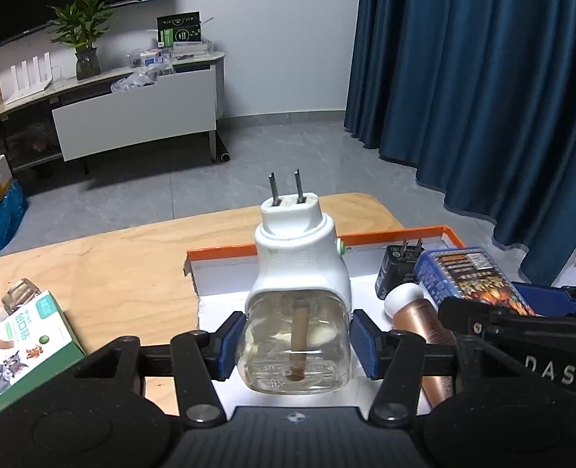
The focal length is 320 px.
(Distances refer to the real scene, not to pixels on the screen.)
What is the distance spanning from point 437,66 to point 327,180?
2.150 feet

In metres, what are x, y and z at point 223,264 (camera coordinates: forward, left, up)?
(0.238, 0.049, -0.023)

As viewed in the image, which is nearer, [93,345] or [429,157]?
[93,345]

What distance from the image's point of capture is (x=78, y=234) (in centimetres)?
90.9

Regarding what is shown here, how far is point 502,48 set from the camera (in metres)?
0.685

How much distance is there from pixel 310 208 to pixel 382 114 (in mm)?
1424

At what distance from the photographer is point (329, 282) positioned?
14.0 centimetres

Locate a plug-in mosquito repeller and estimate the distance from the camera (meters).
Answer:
(297, 294), 0.140 meters

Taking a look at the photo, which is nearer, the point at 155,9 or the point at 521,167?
the point at 521,167

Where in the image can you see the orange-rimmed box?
(402,236)

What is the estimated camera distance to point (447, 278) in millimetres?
169

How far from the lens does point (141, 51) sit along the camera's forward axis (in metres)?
1.087

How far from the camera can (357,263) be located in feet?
0.863

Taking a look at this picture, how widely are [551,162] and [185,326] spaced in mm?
1021

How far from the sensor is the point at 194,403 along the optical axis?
63 mm

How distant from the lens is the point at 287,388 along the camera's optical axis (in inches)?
5.12

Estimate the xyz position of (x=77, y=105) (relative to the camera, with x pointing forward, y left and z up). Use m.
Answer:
(0.847, 0.720, 0.446)

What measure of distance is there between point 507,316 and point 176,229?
305 millimetres

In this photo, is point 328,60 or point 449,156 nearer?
point 449,156
